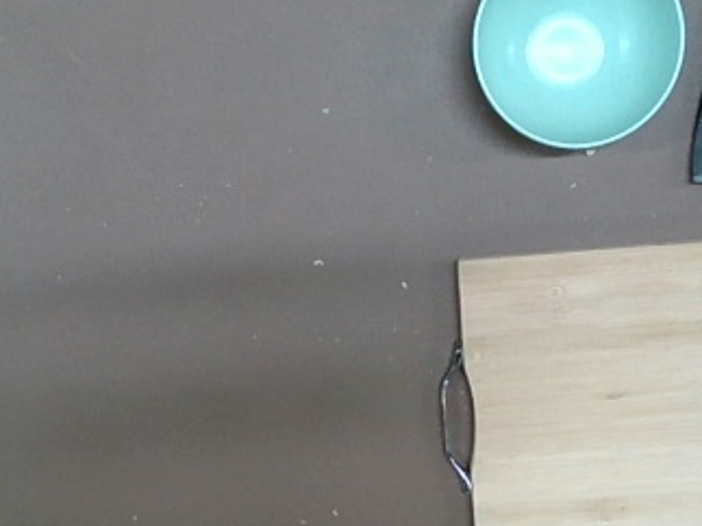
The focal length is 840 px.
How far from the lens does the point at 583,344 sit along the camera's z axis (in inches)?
23.57

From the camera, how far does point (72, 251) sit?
24.81 inches

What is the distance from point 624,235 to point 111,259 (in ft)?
1.226

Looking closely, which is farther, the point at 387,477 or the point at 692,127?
the point at 387,477

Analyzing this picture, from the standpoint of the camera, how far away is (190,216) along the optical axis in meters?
0.619

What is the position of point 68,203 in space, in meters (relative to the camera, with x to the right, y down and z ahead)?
(-0.206, -0.044, 0.625)

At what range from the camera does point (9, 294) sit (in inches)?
25.16

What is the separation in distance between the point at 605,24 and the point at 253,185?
268 millimetres

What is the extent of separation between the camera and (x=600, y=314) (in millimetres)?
595

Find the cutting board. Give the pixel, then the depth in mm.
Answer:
(677, 401), 598 mm

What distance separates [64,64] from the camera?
0.612m

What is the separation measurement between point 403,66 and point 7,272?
0.330 metres

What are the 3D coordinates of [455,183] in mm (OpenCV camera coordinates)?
(75, -56, 600)

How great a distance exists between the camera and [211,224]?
24.33 inches

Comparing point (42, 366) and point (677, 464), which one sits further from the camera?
point (42, 366)

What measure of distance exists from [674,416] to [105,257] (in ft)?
1.421

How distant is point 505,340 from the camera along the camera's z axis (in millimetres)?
604

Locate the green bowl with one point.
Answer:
(577,44)

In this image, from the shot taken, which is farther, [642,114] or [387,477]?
[387,477]
